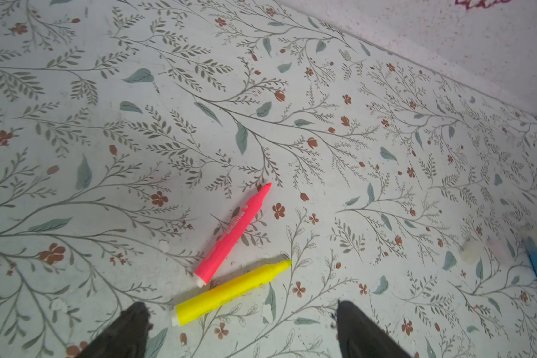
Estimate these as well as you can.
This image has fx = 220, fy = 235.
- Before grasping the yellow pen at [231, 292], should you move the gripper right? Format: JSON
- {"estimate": false}
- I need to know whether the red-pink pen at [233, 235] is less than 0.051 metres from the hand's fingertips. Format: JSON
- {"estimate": false}
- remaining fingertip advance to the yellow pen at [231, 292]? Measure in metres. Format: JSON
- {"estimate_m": 0.076}
